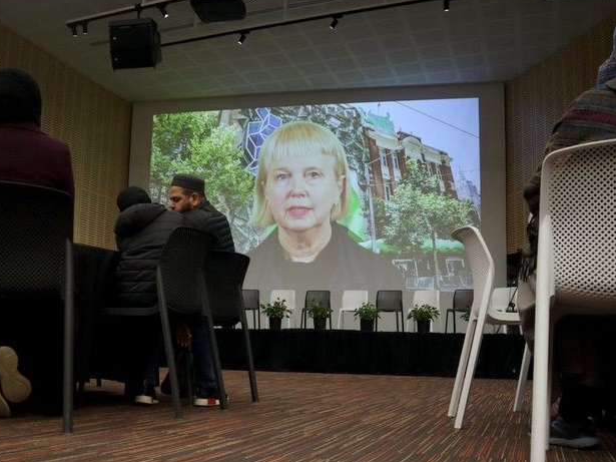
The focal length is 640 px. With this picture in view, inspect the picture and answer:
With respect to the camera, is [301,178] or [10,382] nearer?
[10,382]

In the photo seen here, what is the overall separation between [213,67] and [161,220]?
649 centimetres

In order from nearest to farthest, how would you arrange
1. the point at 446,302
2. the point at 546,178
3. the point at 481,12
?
the point at 546,178
the point at 481,12
the point at 446,302

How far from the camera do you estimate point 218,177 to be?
9.66 meters

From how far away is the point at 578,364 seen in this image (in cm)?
171

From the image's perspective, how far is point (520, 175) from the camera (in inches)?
339

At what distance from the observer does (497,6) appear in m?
7.01

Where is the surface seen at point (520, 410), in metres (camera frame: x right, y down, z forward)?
(0.94, 0.79, 2.82)

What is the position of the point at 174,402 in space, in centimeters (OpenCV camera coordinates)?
(-48, 62, 231)

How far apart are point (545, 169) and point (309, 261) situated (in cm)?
774

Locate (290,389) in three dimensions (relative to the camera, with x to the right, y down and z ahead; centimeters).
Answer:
(-11, 99, 397)

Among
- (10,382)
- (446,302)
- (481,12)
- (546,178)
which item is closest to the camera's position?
(546,178)

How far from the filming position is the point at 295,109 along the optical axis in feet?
31.5

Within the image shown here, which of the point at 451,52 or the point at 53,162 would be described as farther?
the point at 451,52

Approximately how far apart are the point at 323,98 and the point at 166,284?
7.43 m

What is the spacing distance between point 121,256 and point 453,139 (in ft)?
22.9

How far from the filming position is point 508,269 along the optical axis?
830 centimetres

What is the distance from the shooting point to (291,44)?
811 centimetres

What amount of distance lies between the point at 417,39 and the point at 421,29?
26 cm

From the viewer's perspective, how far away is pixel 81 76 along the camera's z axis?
945 centimetres

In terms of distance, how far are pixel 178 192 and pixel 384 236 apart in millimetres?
6027

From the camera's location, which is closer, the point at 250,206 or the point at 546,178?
the point at 546,178

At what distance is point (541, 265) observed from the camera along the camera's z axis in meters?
1.46
